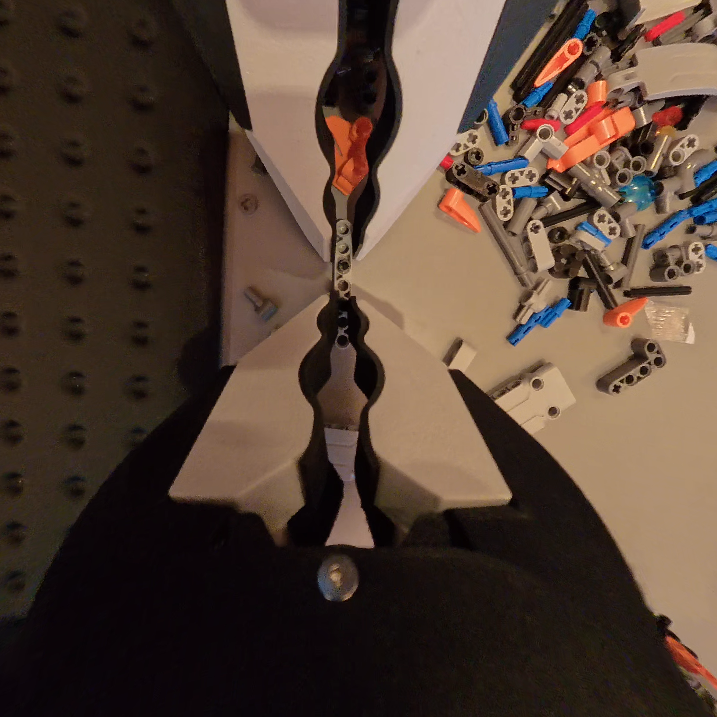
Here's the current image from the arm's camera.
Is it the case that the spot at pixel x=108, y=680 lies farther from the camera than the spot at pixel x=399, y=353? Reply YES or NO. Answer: NO.
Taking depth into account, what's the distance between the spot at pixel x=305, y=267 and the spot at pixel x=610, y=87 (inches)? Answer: 6.0in.
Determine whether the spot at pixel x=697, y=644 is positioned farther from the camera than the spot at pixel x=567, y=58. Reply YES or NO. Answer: YES.
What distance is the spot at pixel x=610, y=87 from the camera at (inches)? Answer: 5.9in.
